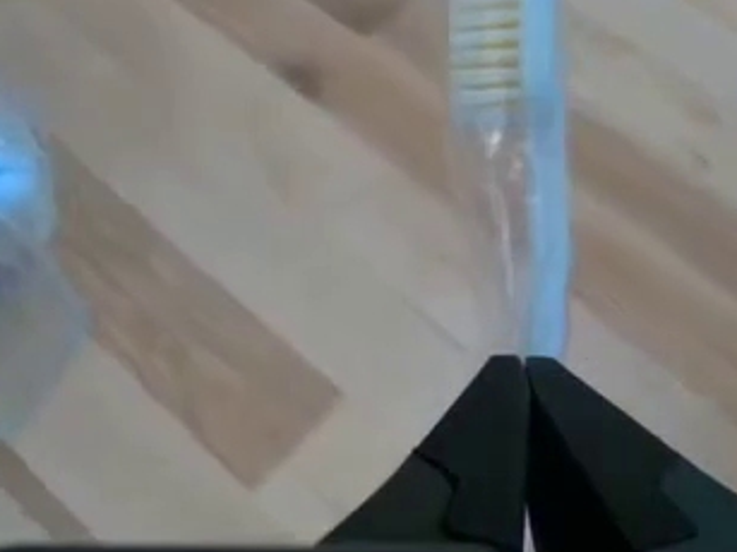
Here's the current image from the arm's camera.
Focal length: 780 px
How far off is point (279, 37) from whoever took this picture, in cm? About 36.7 cm.
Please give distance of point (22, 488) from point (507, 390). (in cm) About 23.2 cm.
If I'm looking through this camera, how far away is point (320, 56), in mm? About 361 mm.
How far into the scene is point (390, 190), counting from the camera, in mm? About 327 mm.
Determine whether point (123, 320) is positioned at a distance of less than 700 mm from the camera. Yes.
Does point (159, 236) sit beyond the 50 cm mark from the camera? No.
